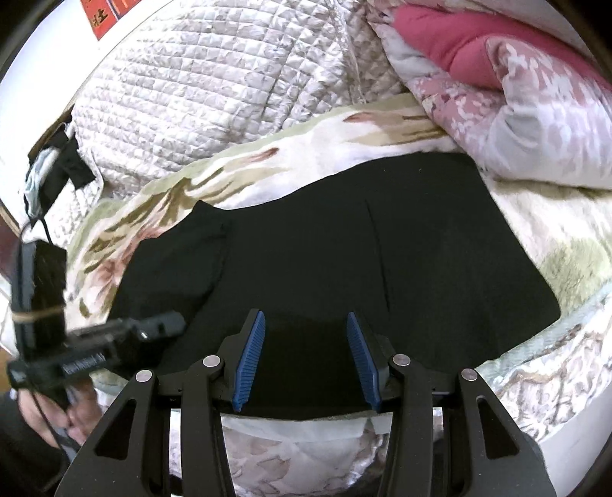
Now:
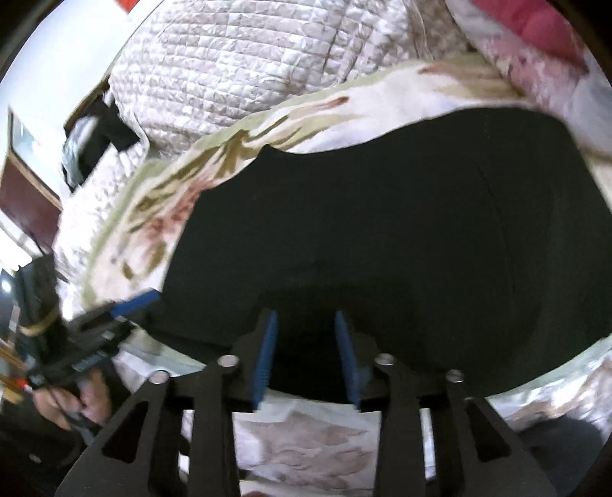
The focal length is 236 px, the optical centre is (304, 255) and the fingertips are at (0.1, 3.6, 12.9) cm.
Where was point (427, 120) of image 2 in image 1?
[335, 174]
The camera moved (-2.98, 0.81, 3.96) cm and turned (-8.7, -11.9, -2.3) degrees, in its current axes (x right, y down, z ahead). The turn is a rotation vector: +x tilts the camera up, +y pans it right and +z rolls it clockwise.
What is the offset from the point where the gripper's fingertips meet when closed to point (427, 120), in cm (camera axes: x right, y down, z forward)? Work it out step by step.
Match in image 1: (335, 174)
Lens distortion: too large to triangulate
Depth by eye ≈ 14.6 cm
Right of the camera ≈ 9.8 cm
Down from the camera ≈ -10.8 cm
From the fingertips = (right, down, depth) - fingertips = (9.8, -10.8, 14.6) - (0.1, 3.6, 12.9) = (9.7, -14.4, 1.7) cm
Between the fingers? no
